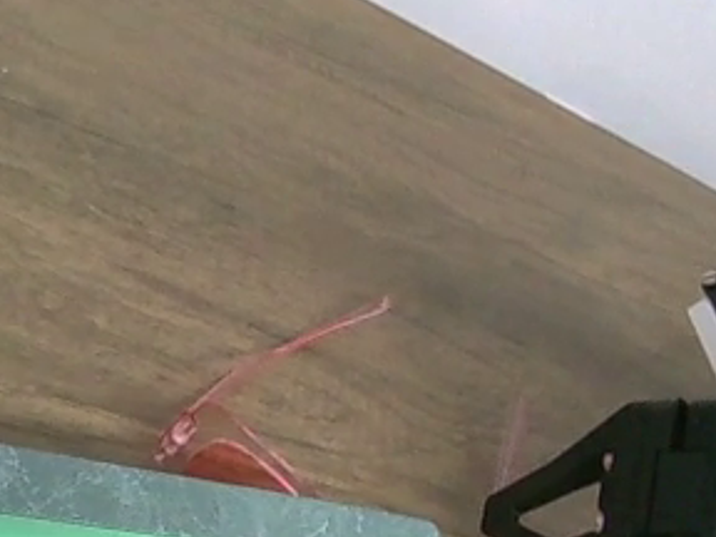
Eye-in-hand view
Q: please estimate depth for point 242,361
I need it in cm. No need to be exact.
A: 39 cm
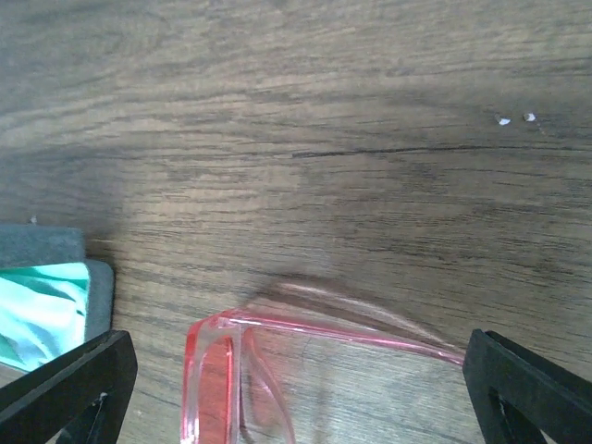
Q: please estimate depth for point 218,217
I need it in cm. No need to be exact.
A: 18 cm
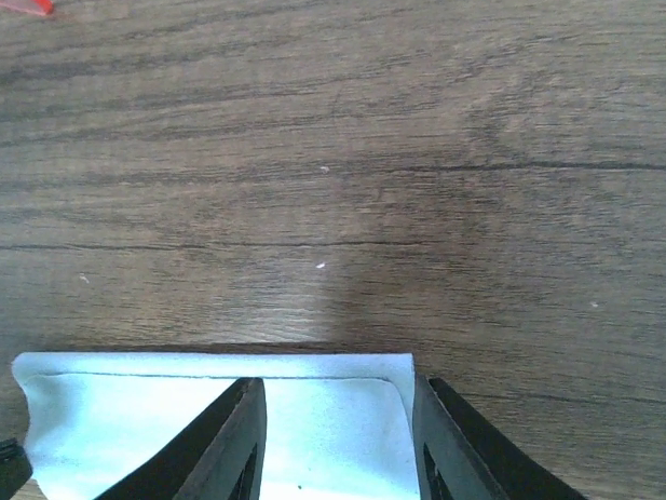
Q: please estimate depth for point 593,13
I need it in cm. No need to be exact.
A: 11 cm
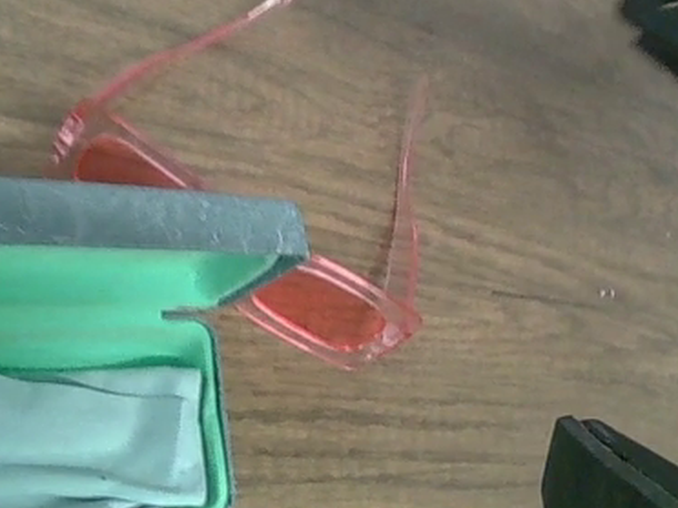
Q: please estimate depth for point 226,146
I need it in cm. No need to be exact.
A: 30 cm
